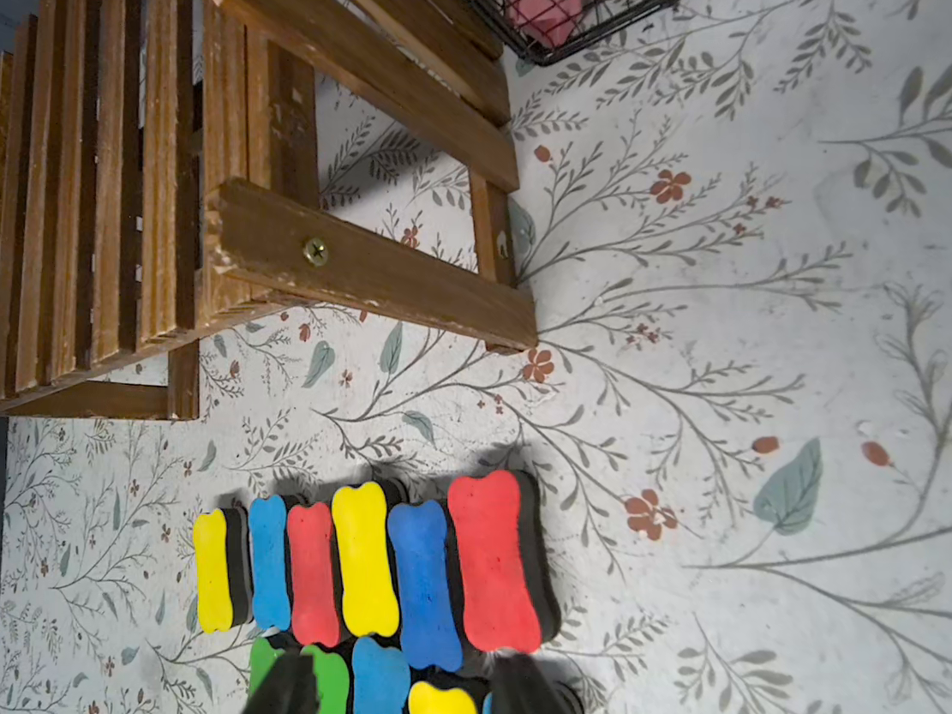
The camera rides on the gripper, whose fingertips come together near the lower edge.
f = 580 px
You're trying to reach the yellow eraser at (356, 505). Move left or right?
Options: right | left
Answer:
left
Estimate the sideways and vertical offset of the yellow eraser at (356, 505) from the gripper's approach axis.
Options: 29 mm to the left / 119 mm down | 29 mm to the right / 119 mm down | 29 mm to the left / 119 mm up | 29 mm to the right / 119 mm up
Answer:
29 mm to the left / 119 mm down
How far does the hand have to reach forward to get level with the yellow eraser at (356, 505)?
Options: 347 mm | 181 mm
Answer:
181 mm
